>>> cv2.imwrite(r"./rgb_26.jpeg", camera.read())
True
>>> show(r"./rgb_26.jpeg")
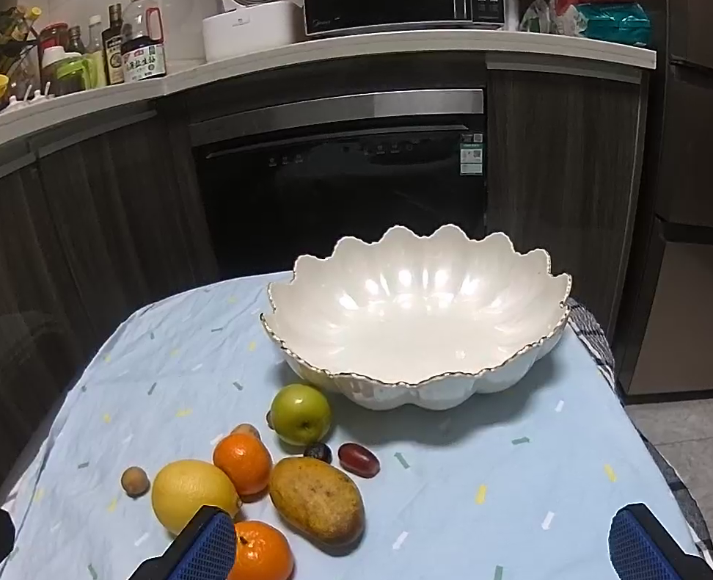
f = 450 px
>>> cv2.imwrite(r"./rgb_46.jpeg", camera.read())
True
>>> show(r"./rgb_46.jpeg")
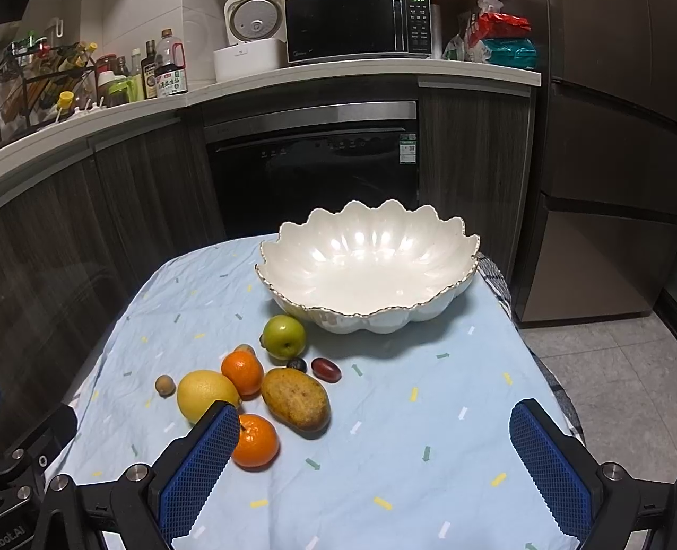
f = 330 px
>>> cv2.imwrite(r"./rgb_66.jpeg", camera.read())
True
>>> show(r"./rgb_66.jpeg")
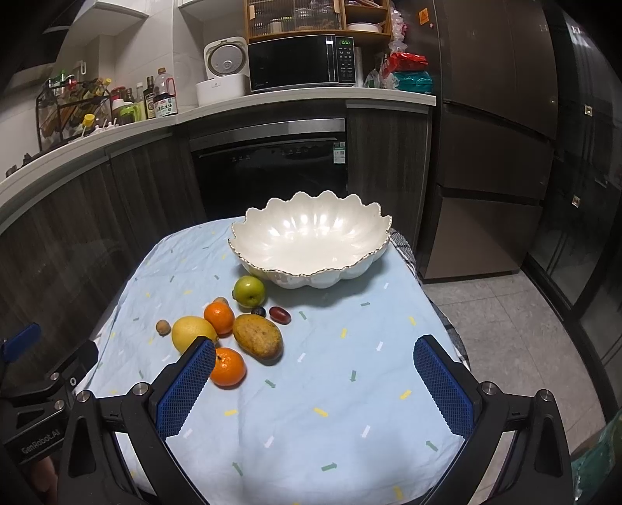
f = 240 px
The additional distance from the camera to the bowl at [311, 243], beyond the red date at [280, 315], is 15.2cm.
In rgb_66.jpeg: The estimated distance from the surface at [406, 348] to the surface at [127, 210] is 71.6cm.
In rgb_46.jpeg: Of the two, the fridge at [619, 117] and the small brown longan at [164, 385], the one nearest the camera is the small brown longan.
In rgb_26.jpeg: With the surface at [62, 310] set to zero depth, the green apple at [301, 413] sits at -23.6cm.
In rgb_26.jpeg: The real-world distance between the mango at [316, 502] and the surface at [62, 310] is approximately 52.3cm.
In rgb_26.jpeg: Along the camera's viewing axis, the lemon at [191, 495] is 25.8cm out.
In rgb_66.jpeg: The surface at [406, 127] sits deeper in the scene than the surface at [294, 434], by 53.7cm.
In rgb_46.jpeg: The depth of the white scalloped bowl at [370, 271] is 47.1cm.
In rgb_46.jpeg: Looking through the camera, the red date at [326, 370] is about 31.5cm away.
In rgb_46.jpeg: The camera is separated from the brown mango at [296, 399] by 26.6cm.
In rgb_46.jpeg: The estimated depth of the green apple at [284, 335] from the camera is 33.3cm.
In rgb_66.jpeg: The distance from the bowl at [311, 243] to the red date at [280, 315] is 19.4cm.
